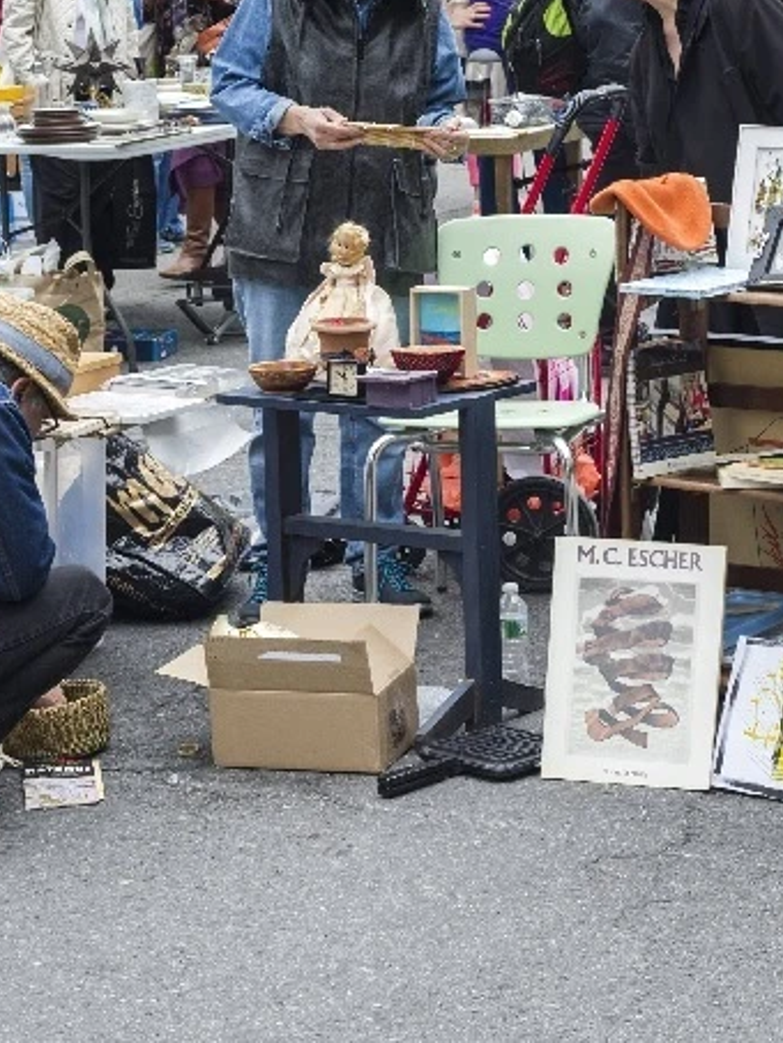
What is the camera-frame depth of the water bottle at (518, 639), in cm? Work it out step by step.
Opposite edges: (514, 582), (520, 683)
Physical span across the view ≈ 26.2 cm
Span in the image = sqrt((520 - 514)^2 + (683 - 582)^2) = 101 px
Focal length ≈ 2710 px
Depth = focal length * physical span / span in the image = 2710 * 26.2 / 101 = 703.0 cm
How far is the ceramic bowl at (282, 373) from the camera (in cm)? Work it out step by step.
Opposite edges: (248, 372), (316, 372)
Physical span across the view ≈ 16.3 cm
Span in the image = 316 - 248 = 68 px
Depth = focal length * physical span / span in the image = 2710 * 16.3 / 68 = 649.6 cm
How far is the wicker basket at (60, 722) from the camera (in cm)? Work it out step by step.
Opposite edges: (4, 740), (109, 740)
Physical span across the view ≈ 24.2 cm
Span in the image = 109 - 4 = 105 px
Depth = focal length * physical span / span in the image = 2710 * 24.2 / 105 = 624.6 cm
